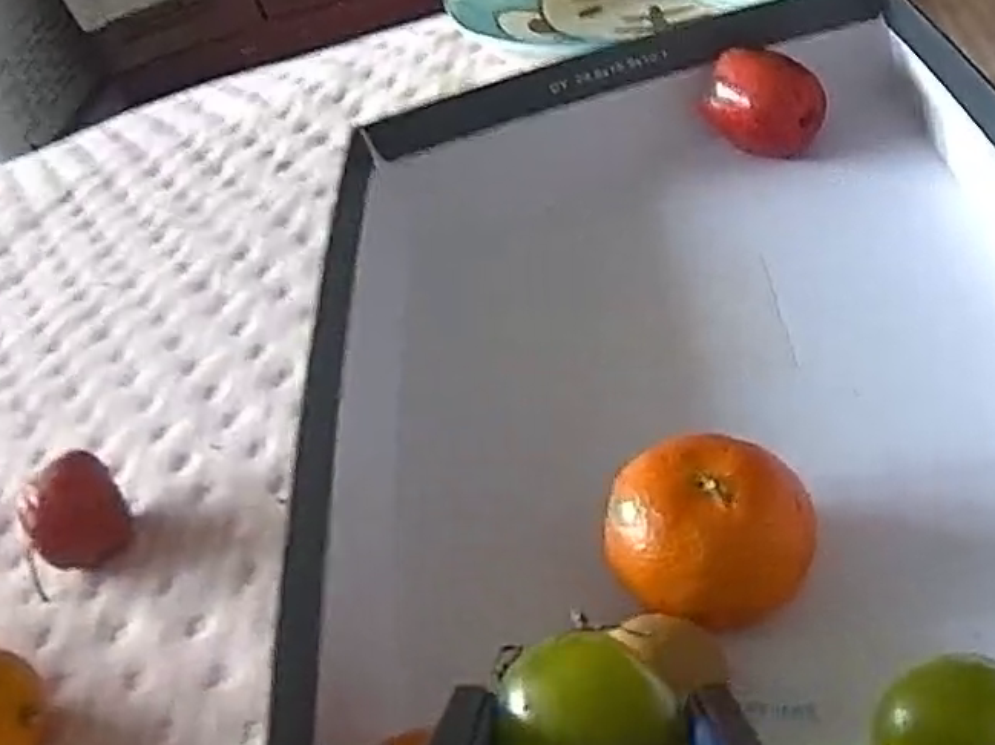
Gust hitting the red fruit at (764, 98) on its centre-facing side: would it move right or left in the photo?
right

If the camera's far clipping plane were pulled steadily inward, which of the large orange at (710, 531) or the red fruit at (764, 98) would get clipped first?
the red fruit

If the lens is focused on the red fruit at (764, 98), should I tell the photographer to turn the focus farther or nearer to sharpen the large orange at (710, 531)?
nearer

